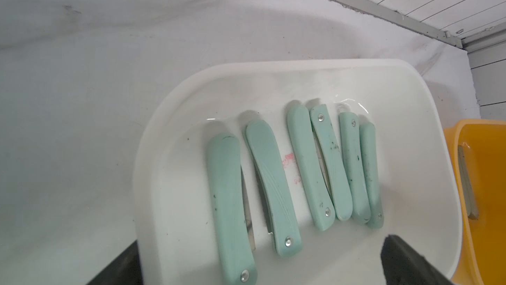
how far is the white box at pixel [419, 138] off the gripper centerline, left or right in cm? right: 15.4 cm
I need the approach-axis distance from the fingertips to the white box at pixel [419, 138]. (in cm) around 13.5 cm
